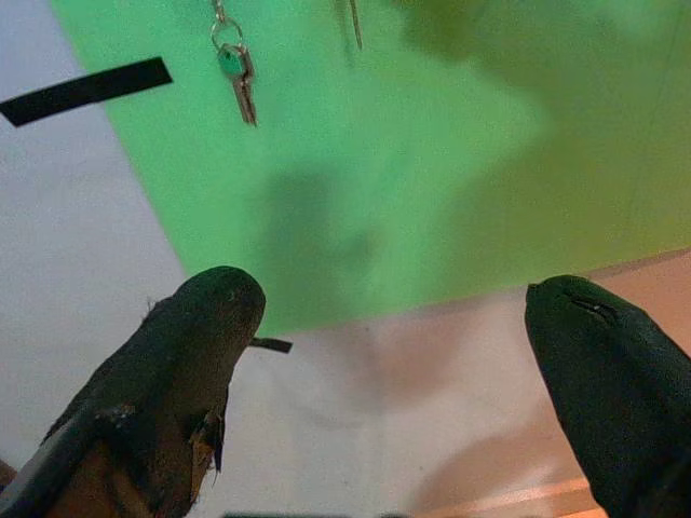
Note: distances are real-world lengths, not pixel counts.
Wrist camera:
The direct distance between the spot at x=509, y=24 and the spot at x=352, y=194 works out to 6.3 inches.
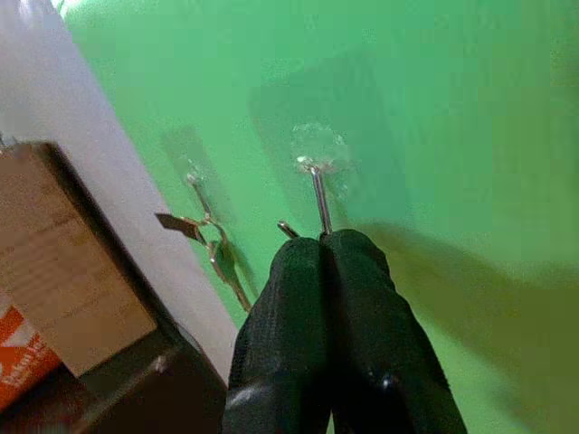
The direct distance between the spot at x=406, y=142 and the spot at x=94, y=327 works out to 27.8 inches.
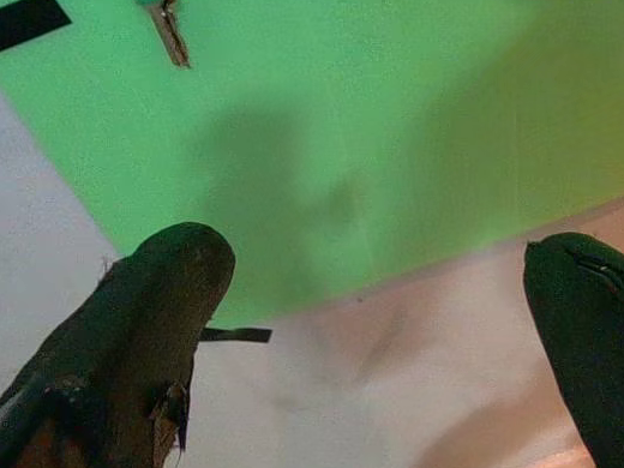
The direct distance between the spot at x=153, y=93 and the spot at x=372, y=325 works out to 10.5 inches.
